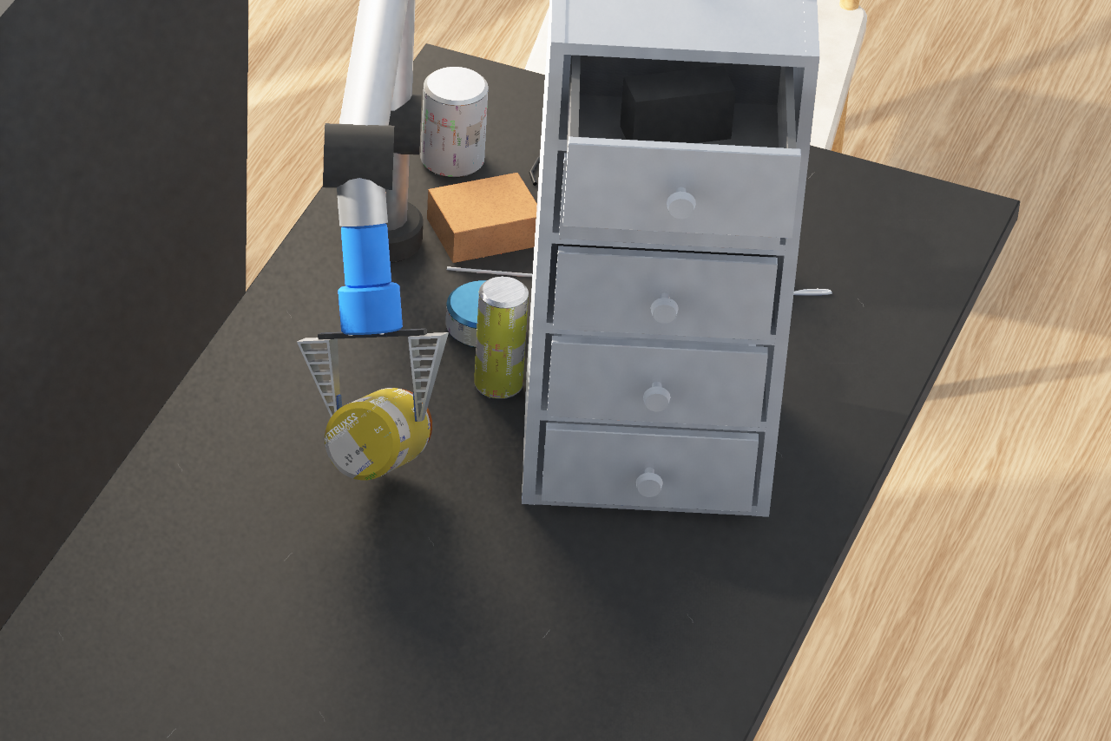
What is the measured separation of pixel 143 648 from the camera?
440.9 centimetres

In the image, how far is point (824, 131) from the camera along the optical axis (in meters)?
5.977

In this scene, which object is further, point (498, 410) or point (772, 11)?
point (498, 410)

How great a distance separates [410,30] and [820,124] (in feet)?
4.254

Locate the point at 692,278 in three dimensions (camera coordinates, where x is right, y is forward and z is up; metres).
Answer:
(0.137, 4.402, 0.093)

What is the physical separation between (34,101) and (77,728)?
793 millimetres

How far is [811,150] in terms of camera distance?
5.127 m

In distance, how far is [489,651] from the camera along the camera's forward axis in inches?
174.52

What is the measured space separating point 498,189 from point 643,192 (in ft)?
2.646

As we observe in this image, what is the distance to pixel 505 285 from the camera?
15.356 ft

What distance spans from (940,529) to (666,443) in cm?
157.3

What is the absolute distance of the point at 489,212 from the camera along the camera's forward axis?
4.931 m

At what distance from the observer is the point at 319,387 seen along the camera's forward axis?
4.573 meters

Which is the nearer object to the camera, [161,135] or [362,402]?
[362,402]

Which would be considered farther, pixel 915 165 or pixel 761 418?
pixel 915 165

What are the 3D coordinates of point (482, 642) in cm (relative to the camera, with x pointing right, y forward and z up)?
(-7.4, 444.2, -27.6)

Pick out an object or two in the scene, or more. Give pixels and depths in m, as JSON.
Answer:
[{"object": "can", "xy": [501, 337], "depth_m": 4.684}]

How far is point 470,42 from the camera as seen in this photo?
6899 millimetres
